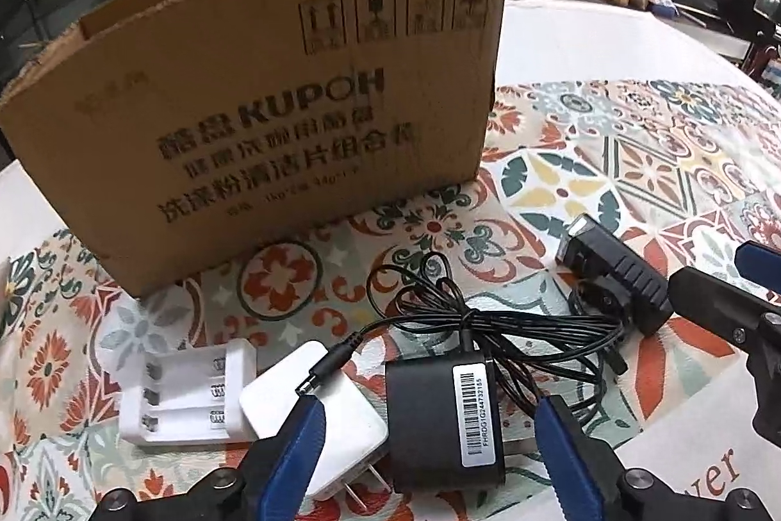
If x were measured rightward from the left edge, which of the brown cardboard box near (271, 89) and the image centre would have the higher x, the centre or the object? -> the centre
Gust hitting the brown cardboard box near (271, 89) on its centre-facing side: would it move left or right in the photo? -> left
